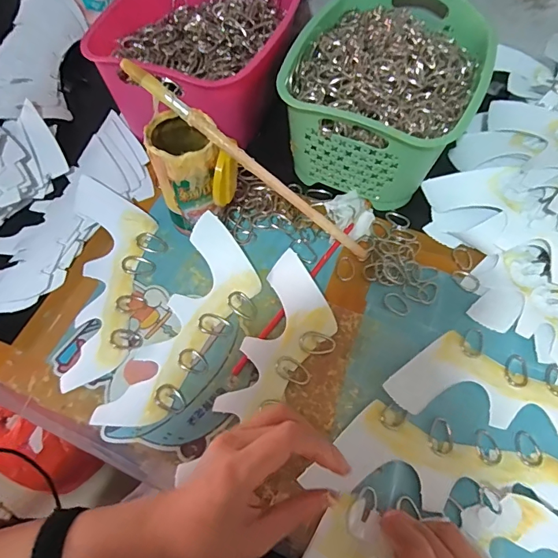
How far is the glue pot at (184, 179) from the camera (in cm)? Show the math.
Opposite edges: (153, 116), (219, 211)
Real size ≈ 11.8 cm
Size in pixels = √((219 − 153)² + (211 − 116)²) = 116 px
Focal length ≈ 430 px
Distance = focal length × real size ÷ size in pixels = 430 × 11.8 ÷ 116 = 43.7 cm
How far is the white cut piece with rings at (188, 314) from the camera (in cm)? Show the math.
Opposite edges: (217, 218), (103, 426)
Real size ≈ 22.7 cm
Size in pixels = √((217 − 103)² + (426 − 218)²) = 237 px
Distance = focal length × real size ÷ size in pixels = 430 × 22.7 ÷ 237 = 41.2 cm
